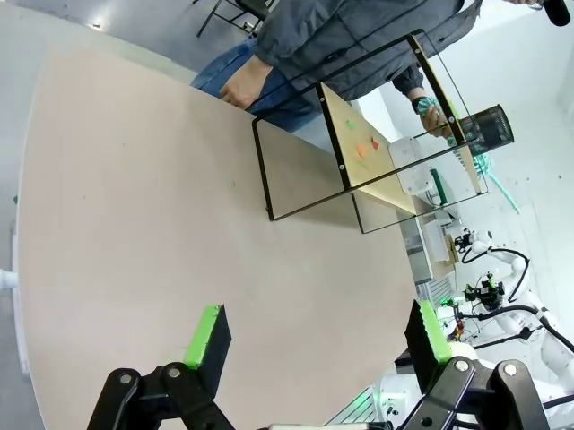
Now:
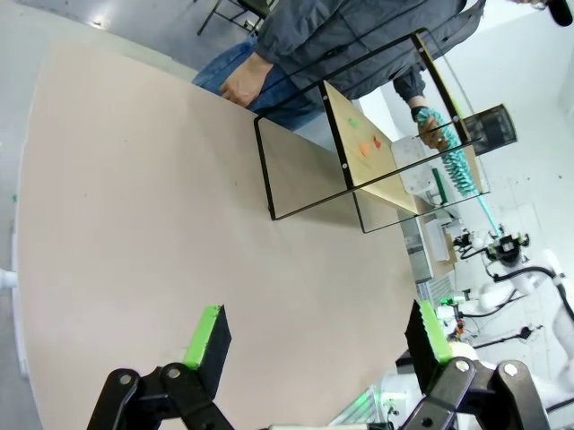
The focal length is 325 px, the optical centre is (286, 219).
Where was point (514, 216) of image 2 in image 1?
[514, 216]
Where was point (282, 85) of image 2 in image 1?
[282, 88]
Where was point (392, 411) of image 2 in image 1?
[391, 411]
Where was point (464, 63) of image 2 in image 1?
[462, 63]
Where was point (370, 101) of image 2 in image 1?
[369, 102]
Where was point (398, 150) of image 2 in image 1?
[396, 151]
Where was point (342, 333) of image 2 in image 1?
[341, 334]
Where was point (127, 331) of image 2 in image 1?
[127, 332]
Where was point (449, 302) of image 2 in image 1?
[449, 302]
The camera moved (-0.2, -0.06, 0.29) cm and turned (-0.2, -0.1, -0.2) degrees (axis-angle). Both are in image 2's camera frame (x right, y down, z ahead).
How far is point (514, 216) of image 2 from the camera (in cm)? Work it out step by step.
Same point in image 1: (514, 216)
Lens distortion: too large to triangulate
Depth by eye ~ 284.5 cm
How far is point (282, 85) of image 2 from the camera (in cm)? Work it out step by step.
Same point in image 1: (282, 88)
Lens distortion: too large to triangulate
Depth by eye ~ 75.3 cm
